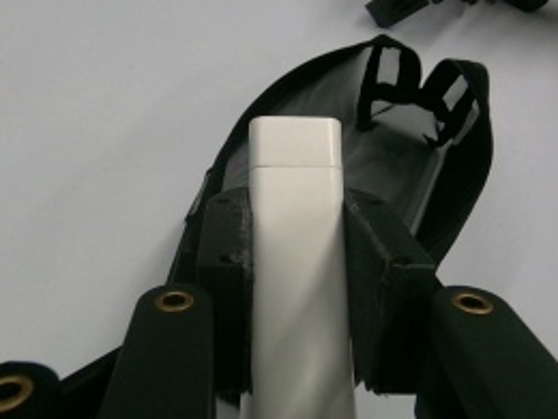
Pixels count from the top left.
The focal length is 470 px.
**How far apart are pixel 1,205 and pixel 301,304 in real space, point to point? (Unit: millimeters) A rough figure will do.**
About 223 mm

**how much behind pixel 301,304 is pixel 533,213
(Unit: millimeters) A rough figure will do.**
About 192 mm

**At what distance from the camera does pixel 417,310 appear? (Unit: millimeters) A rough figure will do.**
About 76 mm

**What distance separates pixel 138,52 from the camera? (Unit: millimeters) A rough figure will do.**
About 325 mm

